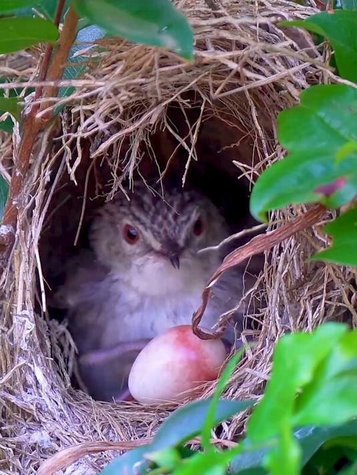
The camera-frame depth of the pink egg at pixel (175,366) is 6.4 in.
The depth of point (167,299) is 7.7 in.
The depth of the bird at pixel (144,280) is 7.7 in.
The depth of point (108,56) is 6.1 in.
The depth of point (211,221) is 8.0 in.
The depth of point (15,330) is 6.3 in.
